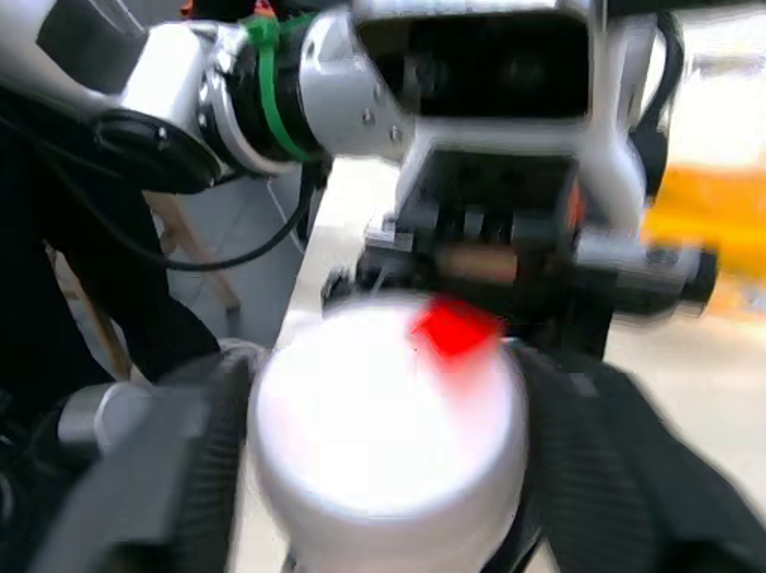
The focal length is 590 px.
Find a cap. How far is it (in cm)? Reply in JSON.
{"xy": [389, 453], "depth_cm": 8.3}
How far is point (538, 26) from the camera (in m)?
0.097
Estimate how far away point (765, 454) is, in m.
0.257
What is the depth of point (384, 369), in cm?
9.3
